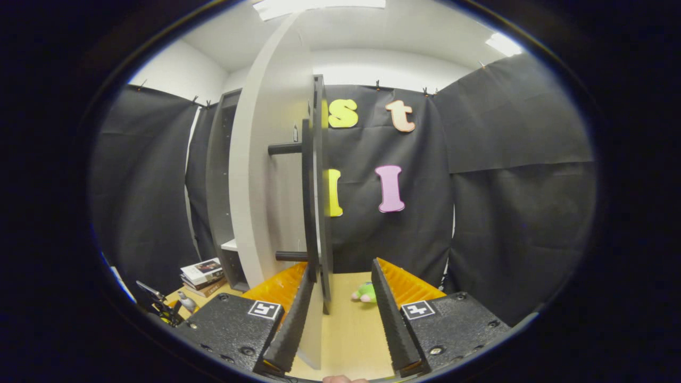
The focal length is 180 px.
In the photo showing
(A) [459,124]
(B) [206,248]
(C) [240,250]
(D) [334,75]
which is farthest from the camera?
(D) [334,75]

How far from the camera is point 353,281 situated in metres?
0.836

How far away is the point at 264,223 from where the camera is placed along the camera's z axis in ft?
0.387

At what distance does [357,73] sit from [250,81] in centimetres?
137.5

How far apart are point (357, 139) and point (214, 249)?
4.309ft

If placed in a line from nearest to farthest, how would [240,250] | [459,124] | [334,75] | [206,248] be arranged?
[240,250] < [459,124] < [206,248] < [334,75]

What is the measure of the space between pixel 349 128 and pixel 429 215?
31.41 inches

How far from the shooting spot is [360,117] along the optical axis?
100.9 centimetres

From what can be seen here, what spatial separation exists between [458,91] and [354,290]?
4.833 feet

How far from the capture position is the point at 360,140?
1023 mm

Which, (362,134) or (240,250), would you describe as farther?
(362,134)

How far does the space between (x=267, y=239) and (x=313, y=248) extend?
3.6 cm

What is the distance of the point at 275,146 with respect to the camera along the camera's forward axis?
129mm

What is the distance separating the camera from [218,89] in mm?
1176

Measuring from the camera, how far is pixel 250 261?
98 millimetres

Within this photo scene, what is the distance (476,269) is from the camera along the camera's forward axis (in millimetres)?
703

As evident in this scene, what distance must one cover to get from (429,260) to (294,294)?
1180 mm

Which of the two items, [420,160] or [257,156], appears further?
[420,160]

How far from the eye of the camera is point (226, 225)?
1.719 feet

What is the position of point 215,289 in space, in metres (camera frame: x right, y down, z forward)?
(-0.658, 0.555, 0.574)

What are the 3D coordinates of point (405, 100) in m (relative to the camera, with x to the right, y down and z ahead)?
(0.459, -0.773, 0.984)

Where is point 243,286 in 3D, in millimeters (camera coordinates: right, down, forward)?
(-402, 427, 522)

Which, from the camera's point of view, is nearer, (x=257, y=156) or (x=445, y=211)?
(x=257, y=156)
